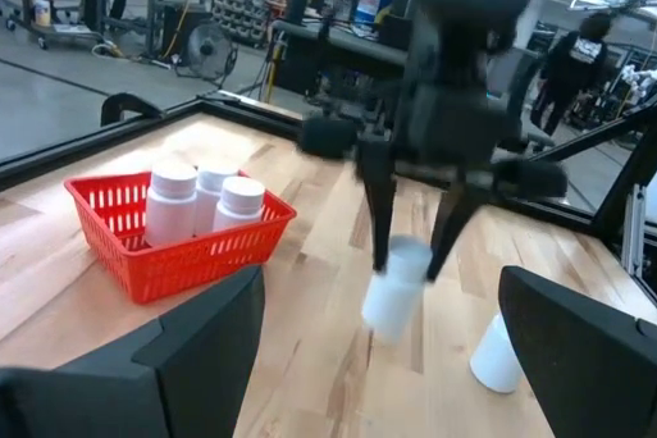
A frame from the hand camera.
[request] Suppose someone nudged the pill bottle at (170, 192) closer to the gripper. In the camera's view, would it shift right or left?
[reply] Right
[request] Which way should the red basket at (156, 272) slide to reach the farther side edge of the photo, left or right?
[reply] Right
